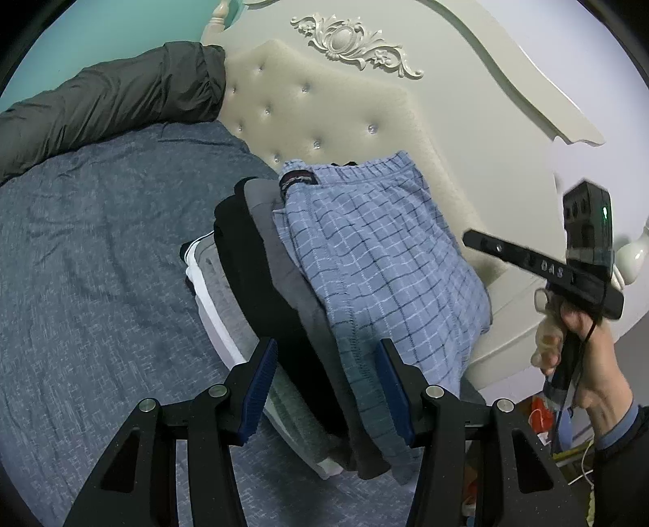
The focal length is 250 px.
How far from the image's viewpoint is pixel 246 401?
0.232 feet

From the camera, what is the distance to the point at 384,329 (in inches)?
4.77

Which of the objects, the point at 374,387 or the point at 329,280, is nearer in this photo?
the point at 374,387

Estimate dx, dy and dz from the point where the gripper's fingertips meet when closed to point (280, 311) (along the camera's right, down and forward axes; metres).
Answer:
(-0.026, -0.013, 0.010)

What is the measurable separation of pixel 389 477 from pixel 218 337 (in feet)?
1.040

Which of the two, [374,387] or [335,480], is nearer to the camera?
[374,387]

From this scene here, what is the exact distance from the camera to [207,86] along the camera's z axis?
0.521m

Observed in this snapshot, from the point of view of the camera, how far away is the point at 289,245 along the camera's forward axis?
0.494 feet

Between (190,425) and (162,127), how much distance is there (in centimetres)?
83.3

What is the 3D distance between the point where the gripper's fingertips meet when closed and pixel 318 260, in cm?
4.3

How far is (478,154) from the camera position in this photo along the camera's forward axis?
31.1 cm

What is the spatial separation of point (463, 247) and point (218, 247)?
366 mm

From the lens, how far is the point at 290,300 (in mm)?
137

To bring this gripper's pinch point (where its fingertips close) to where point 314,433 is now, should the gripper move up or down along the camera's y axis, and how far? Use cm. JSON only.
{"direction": "down", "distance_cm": 6.7}

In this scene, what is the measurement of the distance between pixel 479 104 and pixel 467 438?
0.429m

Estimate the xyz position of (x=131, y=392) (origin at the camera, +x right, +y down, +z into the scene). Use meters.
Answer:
(-0.250, 0.151, 0.219)

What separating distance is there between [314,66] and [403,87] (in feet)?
0.684

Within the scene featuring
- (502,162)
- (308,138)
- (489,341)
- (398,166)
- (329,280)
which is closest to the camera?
(329,280)

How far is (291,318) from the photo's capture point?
0.135 metres

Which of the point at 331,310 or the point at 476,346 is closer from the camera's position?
the point at 331,310

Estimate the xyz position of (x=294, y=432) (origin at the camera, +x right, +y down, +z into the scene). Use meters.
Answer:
(-0.022, 0.109, 0.146)

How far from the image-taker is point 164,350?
0.276 meters

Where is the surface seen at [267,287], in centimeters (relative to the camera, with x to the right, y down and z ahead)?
(-3.6, 0.8, 15.0)

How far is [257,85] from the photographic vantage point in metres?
0.499

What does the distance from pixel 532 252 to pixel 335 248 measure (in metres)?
0.150

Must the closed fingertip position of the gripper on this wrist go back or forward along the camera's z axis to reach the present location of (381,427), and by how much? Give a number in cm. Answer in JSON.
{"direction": "back", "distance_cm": 2.8}

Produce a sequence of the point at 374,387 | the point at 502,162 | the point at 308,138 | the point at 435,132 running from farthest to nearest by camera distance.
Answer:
the point at 308,138 → the point at 435,132 → the point at 502,162 → the point at 374,387
